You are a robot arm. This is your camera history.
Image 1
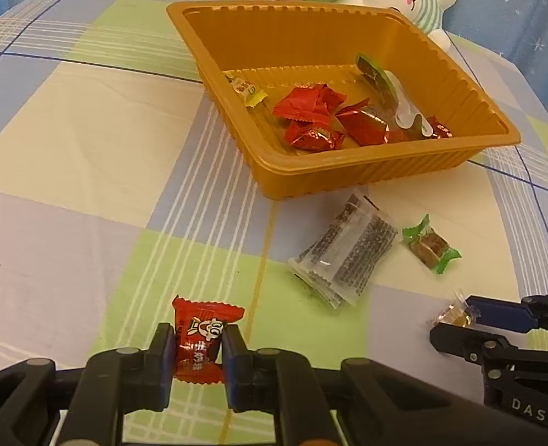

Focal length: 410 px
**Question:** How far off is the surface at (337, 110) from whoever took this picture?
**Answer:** ~365 millimetres

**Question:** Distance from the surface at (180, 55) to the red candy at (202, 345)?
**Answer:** ~323 millimetres

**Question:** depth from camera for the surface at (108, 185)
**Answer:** ~262 millimetres

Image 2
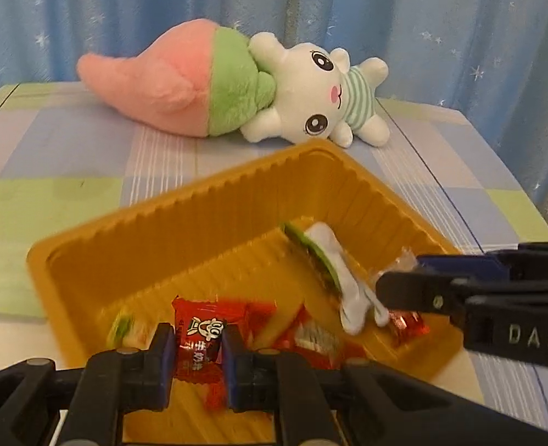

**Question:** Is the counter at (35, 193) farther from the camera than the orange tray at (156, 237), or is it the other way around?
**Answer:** The counter

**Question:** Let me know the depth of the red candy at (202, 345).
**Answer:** ~148 millimetres

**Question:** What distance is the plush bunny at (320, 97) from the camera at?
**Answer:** ~446 millimetres

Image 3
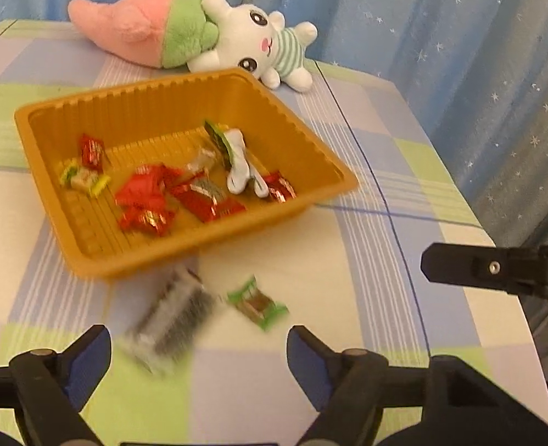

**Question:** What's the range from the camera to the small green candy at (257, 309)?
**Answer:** ~324 millimetres

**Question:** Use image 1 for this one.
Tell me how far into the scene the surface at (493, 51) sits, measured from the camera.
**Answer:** ~711 millimetres

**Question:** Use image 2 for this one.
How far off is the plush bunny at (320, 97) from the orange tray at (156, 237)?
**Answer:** ~258 millimetres

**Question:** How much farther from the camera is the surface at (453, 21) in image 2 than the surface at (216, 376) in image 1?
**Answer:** 458 millimetres

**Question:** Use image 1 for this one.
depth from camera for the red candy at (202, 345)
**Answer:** ~149 millimetres

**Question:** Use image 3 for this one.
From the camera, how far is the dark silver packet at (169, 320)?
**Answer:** ~284 millimetres

